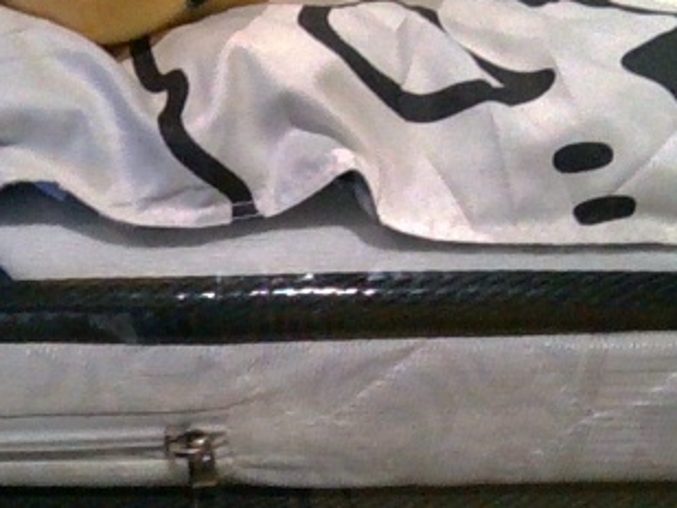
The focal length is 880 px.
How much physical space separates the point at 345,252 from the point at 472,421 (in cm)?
6.0

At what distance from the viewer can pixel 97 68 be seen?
233mm

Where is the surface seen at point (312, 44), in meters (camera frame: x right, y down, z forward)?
(-0.008, -0.057, 0.243)

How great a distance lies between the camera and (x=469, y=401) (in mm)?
246

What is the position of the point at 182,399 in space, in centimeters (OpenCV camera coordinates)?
(-4.3, 4.0, 23.6)

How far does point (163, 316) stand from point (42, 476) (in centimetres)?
6.4

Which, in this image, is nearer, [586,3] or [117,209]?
[117,209]

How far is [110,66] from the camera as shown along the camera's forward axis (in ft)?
0.76

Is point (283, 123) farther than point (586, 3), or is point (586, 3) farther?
point (586, 3)

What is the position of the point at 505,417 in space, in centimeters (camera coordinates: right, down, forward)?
(4.6, 4.6, 24.9)

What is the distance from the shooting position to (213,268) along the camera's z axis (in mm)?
234

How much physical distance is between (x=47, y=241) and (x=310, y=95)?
0.08 metres

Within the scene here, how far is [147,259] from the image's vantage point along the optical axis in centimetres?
23.4

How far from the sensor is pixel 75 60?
0.765 feet

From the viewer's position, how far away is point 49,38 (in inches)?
9.26

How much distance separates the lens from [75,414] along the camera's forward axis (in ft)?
0.77

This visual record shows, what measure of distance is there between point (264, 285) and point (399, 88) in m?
0.07

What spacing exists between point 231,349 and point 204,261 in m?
0.03

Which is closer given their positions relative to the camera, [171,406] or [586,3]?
[171,406]

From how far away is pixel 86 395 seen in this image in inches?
9.15

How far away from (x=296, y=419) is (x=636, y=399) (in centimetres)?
9.5
